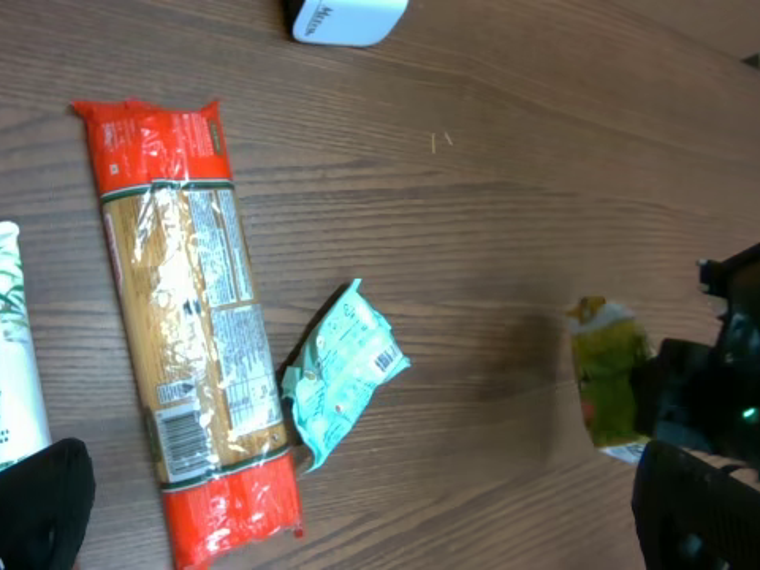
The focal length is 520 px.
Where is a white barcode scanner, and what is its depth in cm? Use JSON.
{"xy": [333, 22], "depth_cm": 39.9}
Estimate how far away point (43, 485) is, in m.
0.081
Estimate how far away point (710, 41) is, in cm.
75.2
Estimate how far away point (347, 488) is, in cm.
39.1
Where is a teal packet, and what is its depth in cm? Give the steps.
Position in the image: (350, 358)
Opposite edges: (302, 347), (366, 403)
Span in pixels = √((366 − 302)² + (403 − 347)²) = 85 px
Actual span ≈ 6.5 cm
Distance from the camera = focal length × actual span ÷ span in pixels = 520 × 6.5 ÷ 85 = 39.8 cm
